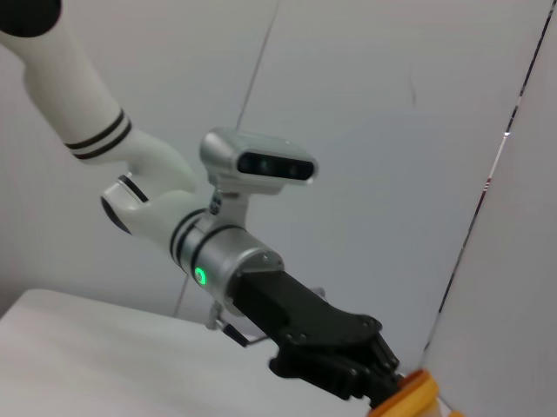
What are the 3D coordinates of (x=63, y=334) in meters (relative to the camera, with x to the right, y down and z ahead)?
(-0.309, 0.174, 0.745)

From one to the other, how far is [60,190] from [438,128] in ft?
2.088

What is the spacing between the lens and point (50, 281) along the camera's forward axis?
874mm

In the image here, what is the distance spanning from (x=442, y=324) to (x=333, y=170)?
0.360 metres

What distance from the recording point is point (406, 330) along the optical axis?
1.010 meters

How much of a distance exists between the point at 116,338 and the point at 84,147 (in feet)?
1.247

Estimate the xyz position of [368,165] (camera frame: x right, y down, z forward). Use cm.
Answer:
(14.6, -7.8, 92.0)

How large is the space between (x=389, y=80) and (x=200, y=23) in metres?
0.322

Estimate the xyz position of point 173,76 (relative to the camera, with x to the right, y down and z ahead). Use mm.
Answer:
(-176, -212, 841)

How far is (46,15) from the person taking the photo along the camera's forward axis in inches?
16.94

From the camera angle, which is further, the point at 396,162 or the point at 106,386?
the point at 396,162

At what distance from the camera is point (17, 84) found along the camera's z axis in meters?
0.786

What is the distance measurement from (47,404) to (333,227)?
1.731 ft

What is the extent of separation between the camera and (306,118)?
0.888 meters

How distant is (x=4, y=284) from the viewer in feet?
2.821

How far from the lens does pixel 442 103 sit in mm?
912

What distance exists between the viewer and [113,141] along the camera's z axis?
50.9 cm

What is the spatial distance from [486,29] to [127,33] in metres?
0.582

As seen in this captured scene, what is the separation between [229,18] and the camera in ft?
2.736
